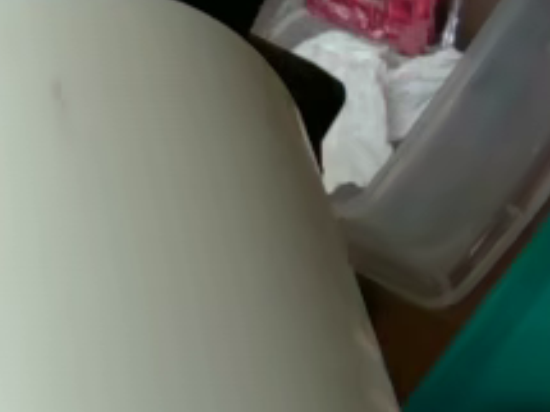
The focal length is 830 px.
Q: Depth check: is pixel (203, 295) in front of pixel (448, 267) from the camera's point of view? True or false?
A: true
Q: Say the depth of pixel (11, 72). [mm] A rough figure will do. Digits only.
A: 85
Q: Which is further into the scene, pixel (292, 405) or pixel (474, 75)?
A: pixel (474, 75)
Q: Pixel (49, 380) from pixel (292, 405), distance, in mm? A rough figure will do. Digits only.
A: 22
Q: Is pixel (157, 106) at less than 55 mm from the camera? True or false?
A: false
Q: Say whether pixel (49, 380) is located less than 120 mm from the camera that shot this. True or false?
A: true
